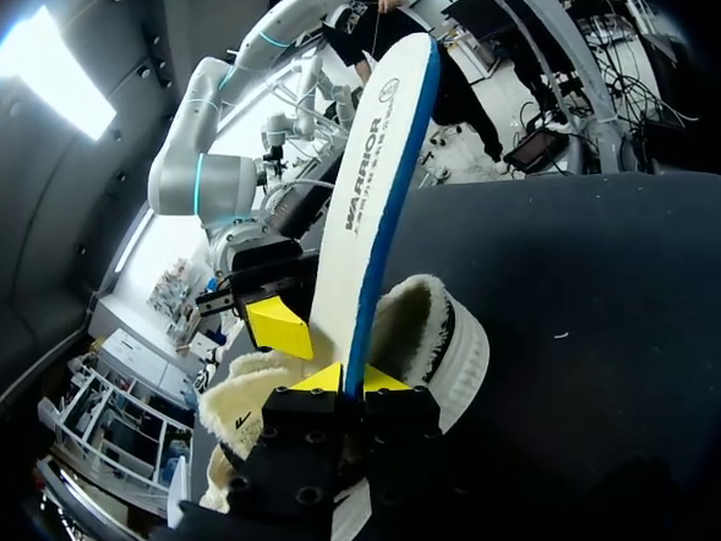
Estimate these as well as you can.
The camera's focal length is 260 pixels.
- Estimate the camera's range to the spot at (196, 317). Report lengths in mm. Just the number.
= 3886
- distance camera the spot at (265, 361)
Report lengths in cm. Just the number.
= 13.8
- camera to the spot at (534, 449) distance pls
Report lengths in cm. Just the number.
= 7.8
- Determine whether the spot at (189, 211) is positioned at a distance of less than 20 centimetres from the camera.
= No.
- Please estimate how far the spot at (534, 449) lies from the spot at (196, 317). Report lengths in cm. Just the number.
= 489.9
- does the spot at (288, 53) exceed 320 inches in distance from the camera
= No.
